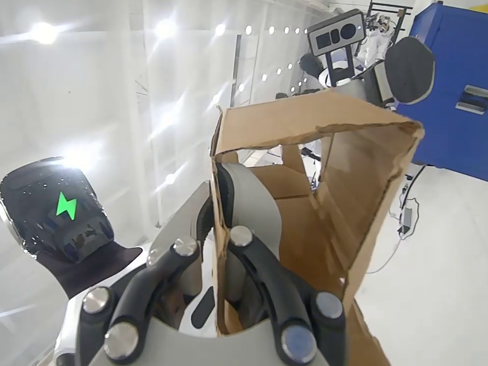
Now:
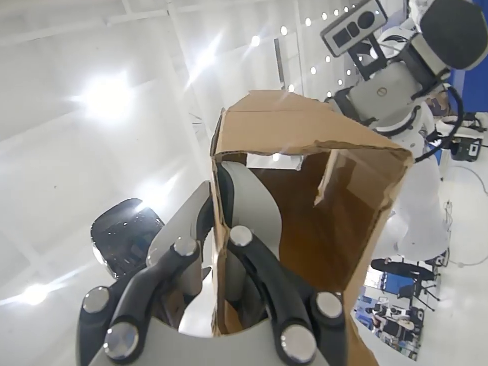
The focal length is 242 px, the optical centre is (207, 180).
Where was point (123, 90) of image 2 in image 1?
[68, 32]
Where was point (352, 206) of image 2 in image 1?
moved
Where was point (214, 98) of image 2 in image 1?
[166, 74]
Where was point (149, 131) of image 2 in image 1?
[88, 87]
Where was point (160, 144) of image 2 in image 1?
[97, 105]
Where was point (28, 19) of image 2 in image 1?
out of view
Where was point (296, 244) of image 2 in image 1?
hidden
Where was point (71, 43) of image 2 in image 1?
out of view
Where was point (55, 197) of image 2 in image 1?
out of view
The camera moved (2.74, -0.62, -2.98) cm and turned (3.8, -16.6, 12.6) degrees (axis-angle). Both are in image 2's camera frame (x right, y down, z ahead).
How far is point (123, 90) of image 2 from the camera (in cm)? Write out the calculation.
In image 1: (68, 32)
Lens distortion: too large to triangulate
Depth by eye ≈ 350.4 cm
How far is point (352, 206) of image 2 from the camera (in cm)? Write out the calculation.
In image 1: it moved, so can't triangulate
Depth by eye ≈ 14.2 cm
